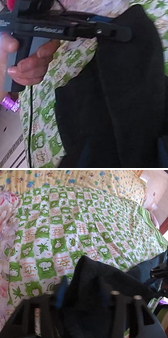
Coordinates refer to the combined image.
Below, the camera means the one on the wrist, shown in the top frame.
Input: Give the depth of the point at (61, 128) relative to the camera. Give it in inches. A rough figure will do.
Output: 10 in
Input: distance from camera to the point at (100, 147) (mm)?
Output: 180 mm
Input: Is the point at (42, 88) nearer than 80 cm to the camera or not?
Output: yes
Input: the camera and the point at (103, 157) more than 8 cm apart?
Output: yes
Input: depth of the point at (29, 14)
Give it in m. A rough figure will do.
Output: 0.21 m
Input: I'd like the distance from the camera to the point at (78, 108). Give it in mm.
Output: 245 mm
